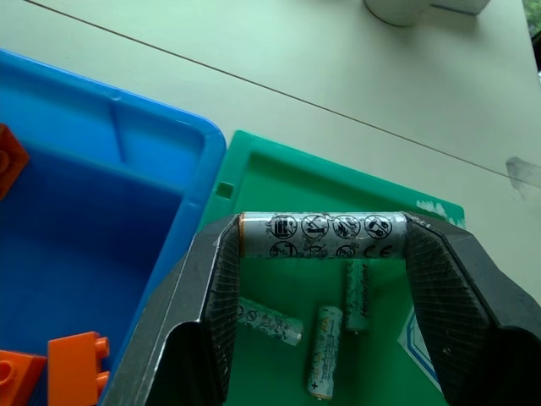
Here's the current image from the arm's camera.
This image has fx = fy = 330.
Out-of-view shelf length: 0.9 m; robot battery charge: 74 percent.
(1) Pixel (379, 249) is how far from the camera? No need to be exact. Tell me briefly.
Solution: Approximately 10 cm.
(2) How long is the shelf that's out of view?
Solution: The shelf is 0.9 m long.
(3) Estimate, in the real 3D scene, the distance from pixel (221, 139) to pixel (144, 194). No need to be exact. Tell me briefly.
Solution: Around 7 cm, point to point.
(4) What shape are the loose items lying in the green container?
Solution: They are cylindrical.
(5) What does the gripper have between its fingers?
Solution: It is holding a battery with printed symbols on its side.
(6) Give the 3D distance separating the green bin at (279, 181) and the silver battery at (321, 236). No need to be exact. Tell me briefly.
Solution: Approximately 7 cm.
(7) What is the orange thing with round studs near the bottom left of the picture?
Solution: A toy building brick.
